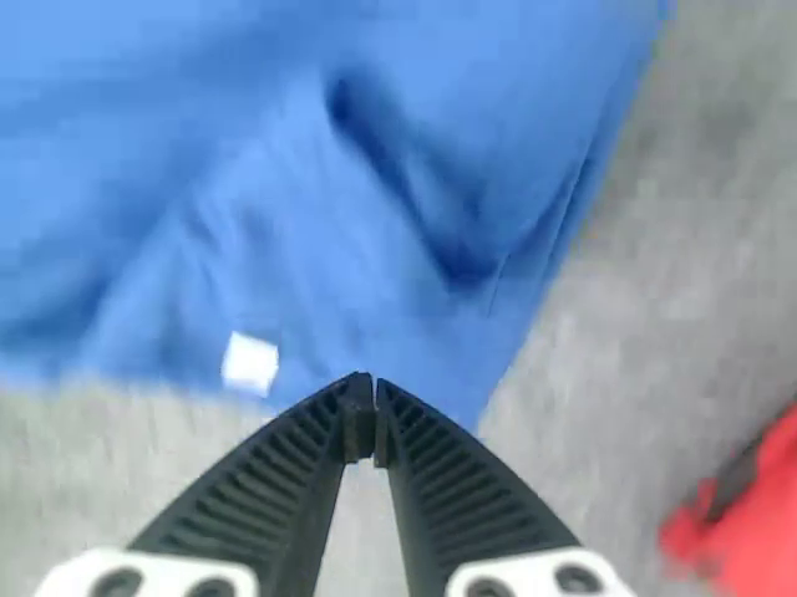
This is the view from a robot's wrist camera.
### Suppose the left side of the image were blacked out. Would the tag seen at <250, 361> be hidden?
Yes.

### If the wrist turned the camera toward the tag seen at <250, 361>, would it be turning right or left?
Left.

